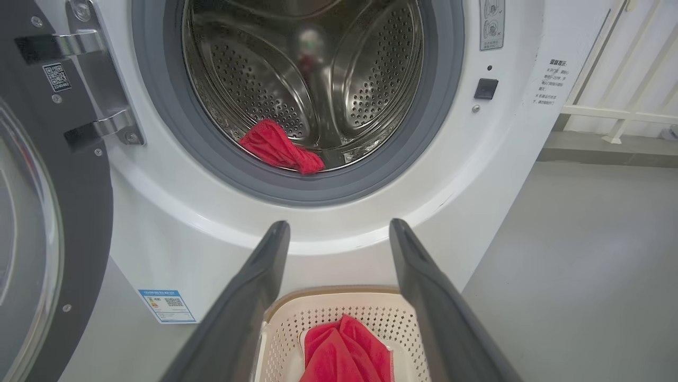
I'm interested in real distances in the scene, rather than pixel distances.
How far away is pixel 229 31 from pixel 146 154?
1.132ft

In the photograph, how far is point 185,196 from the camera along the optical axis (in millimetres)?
323

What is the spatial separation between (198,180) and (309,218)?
0.490 ft

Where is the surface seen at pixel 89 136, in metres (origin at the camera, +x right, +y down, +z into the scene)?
(-0.229, -0.043, 0.226)

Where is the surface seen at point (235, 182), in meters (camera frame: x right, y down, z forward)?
(-0.127, -0.002, 0.319)

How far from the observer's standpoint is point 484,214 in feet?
1.169

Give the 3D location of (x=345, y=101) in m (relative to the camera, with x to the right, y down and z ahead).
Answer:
(0.015, -0.191, 0.595)

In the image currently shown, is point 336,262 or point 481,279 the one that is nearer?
point 336,262

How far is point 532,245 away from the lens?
2.289 feet

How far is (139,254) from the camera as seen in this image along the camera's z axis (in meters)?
0.355

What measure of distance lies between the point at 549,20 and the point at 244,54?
1.676 feet

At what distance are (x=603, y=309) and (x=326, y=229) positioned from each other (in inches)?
26.49

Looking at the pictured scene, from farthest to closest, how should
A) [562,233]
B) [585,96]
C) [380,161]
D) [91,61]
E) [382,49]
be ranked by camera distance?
1. [585,96]
2. [562,233]
3. [382,49]
4. [380,161]
5. [91,61]

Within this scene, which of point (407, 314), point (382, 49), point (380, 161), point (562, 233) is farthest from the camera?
point (562, 233)

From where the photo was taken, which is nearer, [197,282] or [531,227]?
[197,282]

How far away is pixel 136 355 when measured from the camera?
432 millimetres

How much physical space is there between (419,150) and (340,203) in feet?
0.408

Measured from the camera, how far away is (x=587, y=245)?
2.317ft

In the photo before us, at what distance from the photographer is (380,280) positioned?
42.3 centimetres

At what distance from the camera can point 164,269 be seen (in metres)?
0.375

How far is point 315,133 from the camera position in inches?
25.22

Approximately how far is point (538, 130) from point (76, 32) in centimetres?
47.5

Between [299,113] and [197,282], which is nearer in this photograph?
[197,282]
